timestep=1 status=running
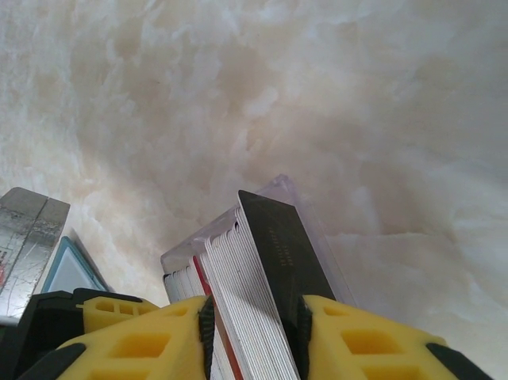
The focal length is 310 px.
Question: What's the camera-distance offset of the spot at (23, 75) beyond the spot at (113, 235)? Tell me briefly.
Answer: Approximately 9.9 centimetres.

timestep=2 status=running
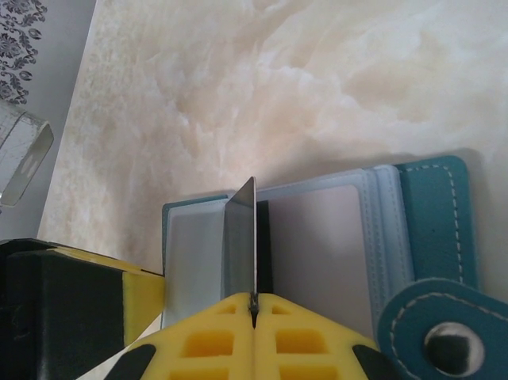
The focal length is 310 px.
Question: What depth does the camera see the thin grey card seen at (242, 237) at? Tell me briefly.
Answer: About 11.7 centimetres from the camera.

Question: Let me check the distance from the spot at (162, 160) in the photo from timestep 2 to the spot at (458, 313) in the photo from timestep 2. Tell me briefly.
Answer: Estimated: 18.5 centimetres.

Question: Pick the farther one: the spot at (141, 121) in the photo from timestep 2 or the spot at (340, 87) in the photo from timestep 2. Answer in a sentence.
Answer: The spot at (141, 121) in the photo from timestep 2 is the farther one.

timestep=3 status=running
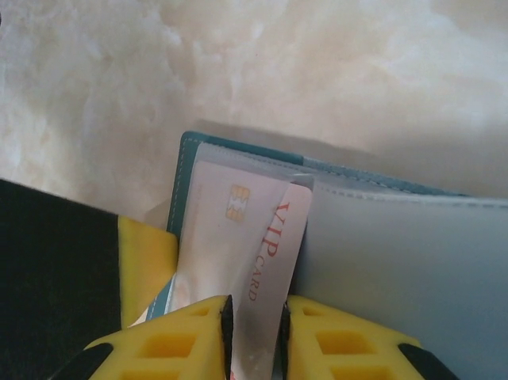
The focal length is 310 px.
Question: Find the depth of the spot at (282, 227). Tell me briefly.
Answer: 10.3 centimetres.

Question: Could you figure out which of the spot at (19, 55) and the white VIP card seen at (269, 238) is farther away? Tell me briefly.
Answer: Farther: the spot at (19, 55)

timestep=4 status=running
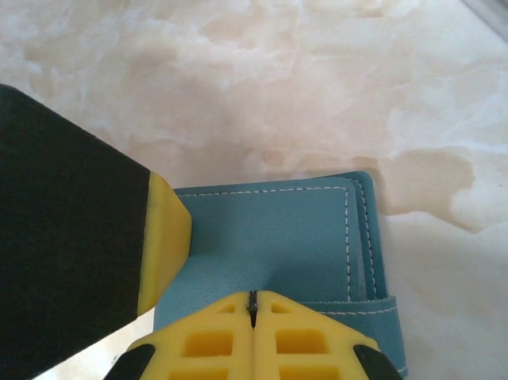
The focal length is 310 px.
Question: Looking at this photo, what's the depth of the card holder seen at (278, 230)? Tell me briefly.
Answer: Estimated at 9.7 centimetres.

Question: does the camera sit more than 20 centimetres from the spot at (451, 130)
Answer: No

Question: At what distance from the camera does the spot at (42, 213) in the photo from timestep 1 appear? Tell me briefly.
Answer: Depth: 12.2 centimetres.

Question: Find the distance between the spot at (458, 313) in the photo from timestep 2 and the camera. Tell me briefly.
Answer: 7.8 centimetres or so.

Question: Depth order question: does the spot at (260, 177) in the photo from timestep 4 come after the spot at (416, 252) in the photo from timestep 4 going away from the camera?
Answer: Yes

